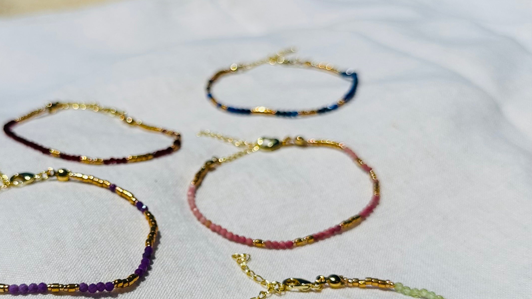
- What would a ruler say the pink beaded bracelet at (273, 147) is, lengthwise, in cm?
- I'd say 5.3 centimeters.
